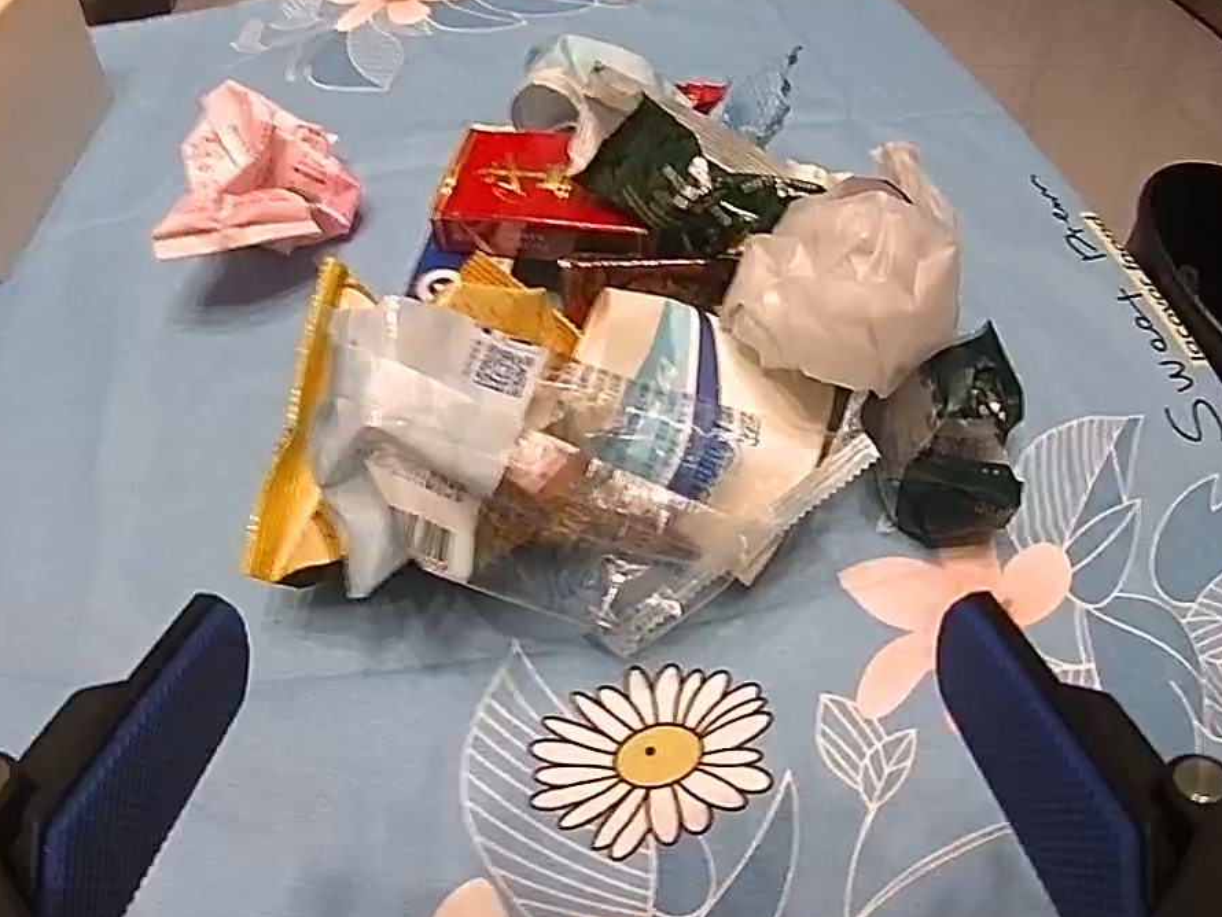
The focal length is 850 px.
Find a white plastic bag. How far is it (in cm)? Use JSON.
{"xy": [845, 287], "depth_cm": 23.6}
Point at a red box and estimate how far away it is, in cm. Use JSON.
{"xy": [522, 198], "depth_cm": 33.0}
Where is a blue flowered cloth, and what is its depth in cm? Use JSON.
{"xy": [76, 527], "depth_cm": 28.7}
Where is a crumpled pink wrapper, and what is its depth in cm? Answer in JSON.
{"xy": [261, 177], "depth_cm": 35.8}
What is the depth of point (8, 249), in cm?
38.4
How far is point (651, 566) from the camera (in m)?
0.243
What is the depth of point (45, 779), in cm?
6.5
